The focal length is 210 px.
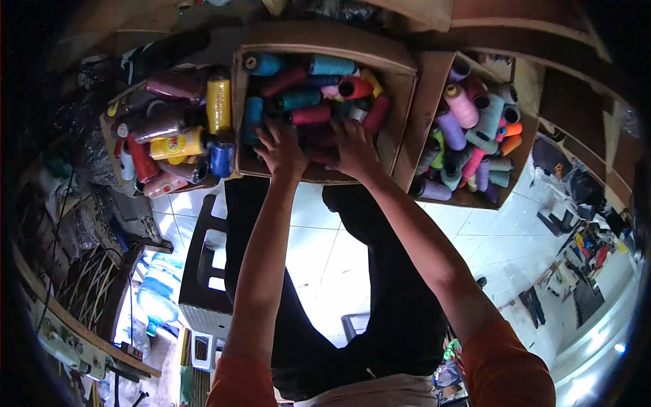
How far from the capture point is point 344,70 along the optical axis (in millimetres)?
372

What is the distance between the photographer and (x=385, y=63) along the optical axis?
0.322m

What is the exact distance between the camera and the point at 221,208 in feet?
2.314

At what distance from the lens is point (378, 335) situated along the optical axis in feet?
1.268

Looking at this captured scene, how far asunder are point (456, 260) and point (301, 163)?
0.322 metres

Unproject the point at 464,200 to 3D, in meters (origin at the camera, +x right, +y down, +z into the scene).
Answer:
(0.403, -0.025, 0.531)

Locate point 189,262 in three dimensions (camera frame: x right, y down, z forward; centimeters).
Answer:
(-44.1, 16.8, 53.1)

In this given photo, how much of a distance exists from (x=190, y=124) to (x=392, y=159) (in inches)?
16.79

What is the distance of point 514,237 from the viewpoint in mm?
1660

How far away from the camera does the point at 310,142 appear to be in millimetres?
482

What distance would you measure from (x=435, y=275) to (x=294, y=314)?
0.315m

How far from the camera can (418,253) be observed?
287mm

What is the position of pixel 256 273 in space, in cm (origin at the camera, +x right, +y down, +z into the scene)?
(-10.1, 8.8, 26.2)

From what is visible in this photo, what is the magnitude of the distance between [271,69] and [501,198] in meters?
0.778

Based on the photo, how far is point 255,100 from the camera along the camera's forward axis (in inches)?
16.11

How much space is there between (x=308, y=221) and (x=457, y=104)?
2.451 feet

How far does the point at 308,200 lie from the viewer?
874 mm
